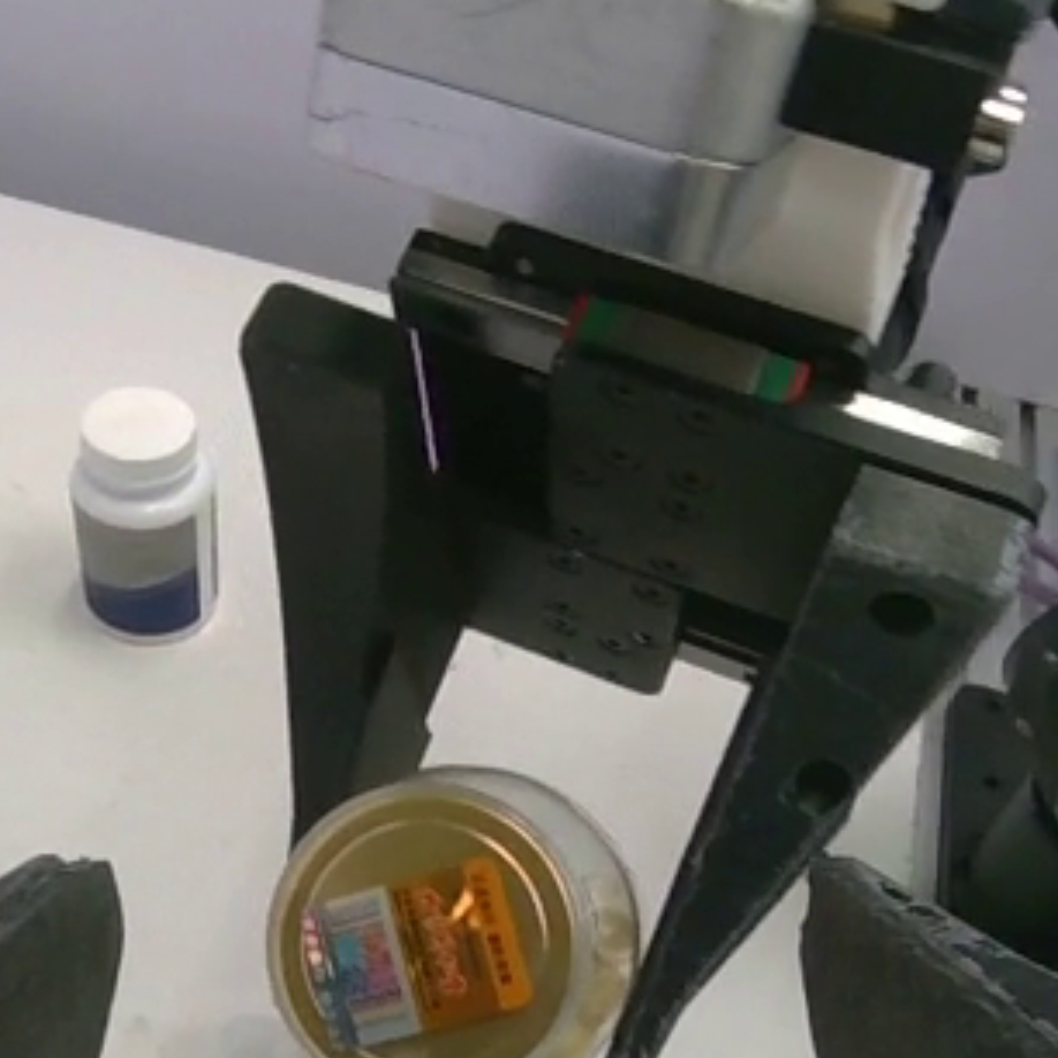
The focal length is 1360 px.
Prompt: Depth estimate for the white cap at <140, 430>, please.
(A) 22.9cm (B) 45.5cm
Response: B

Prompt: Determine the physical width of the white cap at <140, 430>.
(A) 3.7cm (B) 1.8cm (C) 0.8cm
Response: A

